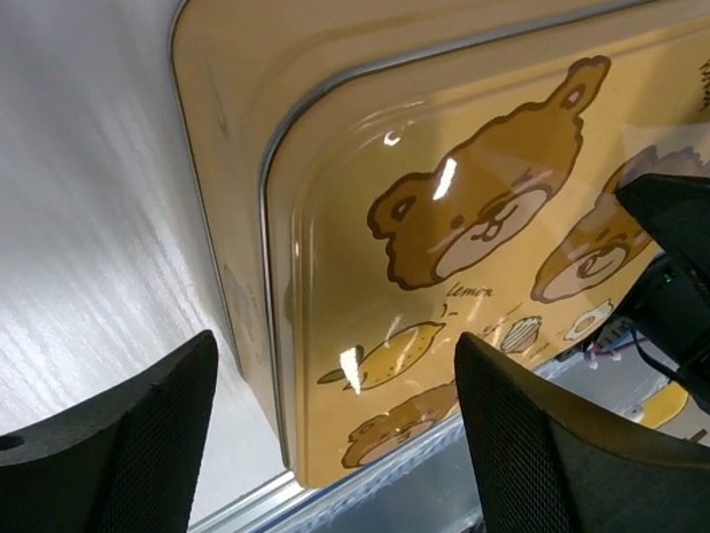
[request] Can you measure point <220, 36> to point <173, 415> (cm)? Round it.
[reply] They're about 8 centimetres apart.
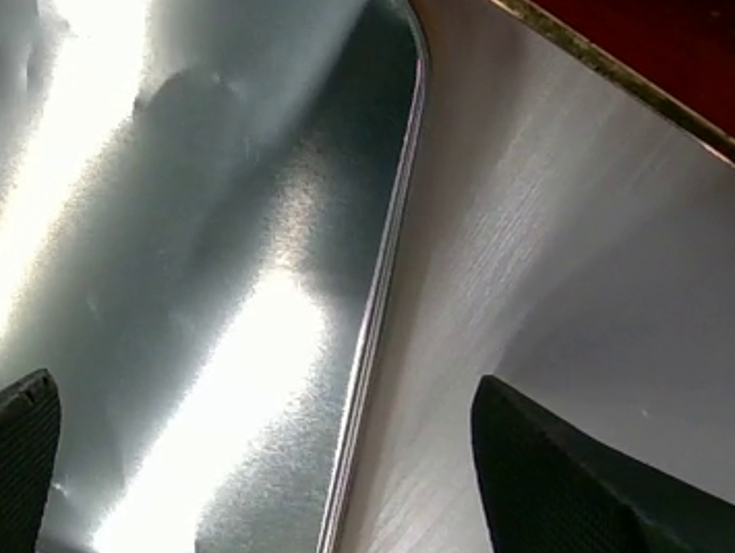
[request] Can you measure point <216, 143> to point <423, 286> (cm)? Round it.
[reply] They're about 5 centimetres apart.
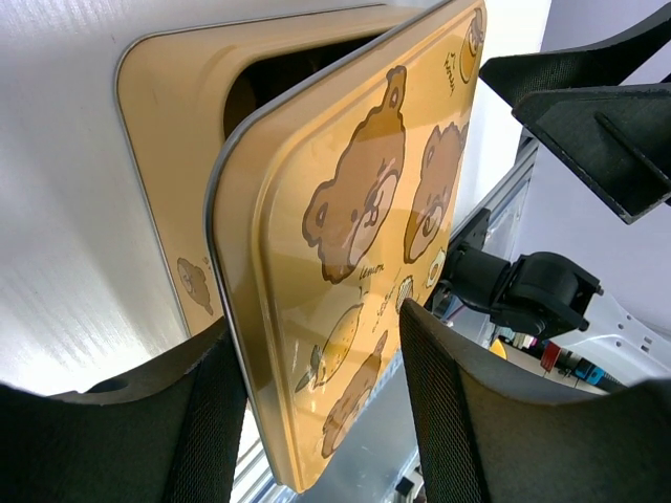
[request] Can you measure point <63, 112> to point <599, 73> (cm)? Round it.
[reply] They're about 29 centimetres apart.
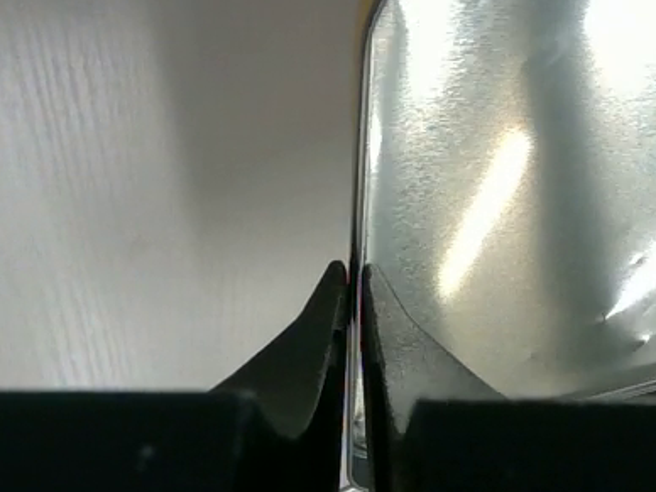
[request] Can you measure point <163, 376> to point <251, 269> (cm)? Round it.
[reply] They're about 6 centimetres apart.
